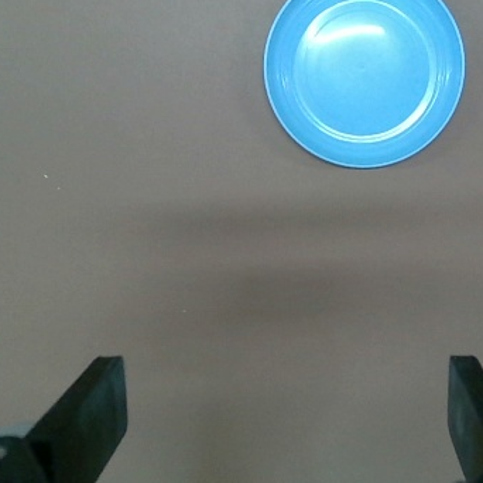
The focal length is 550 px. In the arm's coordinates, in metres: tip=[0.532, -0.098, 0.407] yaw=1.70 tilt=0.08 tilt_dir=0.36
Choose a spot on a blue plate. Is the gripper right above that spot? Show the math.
Blue plate: at (365, 67)
Where the gripper would land: (306, 155)
Gap right in the image: about 0.062 m
Gap up in the image: about 0.090 m
Image right, in the arm's axes = (cos(yaw), sin(yaw)) = (cos(1.70), sin(1.70)) = (-0.129, 0.992)
Image up, in the arm's axes = (-sin(yaw), cos(yaw)) = (-0.992, -0.129)
Move = gap right * image right + gap up * image up = 0.062 * (-0.129, 0.992) + 0.090 * (-0.992, -0.129) = (-0.097, 0.050) m
Target = tip + move = (0.532, -0.098) + (-0.097, 0.050) = (0.435, -0.048) m
Length of the move = sqrt((-0.097)^2 + 0.050^2) = 0.109 m
Lined up (within 0.02 m)? 0.109 >= 0.02, so no
